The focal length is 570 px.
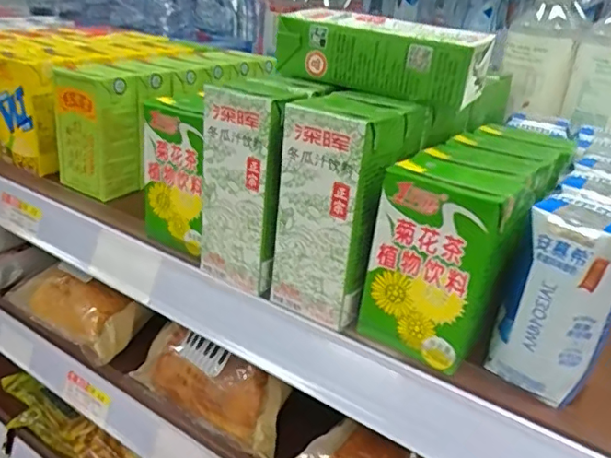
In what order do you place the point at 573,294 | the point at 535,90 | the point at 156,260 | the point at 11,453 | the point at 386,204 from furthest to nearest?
the point at 11,453, the point at 535,90, the point at 156,260, the point at 386,204, the point at 573,294

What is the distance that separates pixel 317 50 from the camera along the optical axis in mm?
372

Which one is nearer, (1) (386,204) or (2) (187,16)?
(1) (386,204)

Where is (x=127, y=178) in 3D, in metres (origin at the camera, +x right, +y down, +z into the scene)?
(-0.160, -0.045, 0.508)

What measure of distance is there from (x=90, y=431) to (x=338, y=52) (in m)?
0.50

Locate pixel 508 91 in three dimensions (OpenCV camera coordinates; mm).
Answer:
(179, -121, 513)

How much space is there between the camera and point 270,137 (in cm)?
33.8

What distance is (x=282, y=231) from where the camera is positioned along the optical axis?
0.36 metres

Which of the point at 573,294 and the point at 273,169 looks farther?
the point at 273,169

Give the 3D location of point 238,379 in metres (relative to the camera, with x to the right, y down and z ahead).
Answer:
(-0.055, 0.125, 0.471)

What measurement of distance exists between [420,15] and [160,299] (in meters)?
0.44

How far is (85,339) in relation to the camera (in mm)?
555

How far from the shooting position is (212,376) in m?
0.48

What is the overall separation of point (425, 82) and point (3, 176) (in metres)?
0.43

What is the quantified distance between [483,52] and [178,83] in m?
0.28

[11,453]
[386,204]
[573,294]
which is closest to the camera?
[573,294]

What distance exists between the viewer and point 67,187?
52.3 centimetres

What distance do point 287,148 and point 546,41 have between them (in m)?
0.30

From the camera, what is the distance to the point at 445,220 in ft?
0.99

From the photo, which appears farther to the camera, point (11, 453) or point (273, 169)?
point (11, 453)

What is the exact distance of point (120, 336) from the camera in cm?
56.0

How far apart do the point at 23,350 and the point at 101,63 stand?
31.9 cm

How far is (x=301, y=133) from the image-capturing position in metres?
0.33
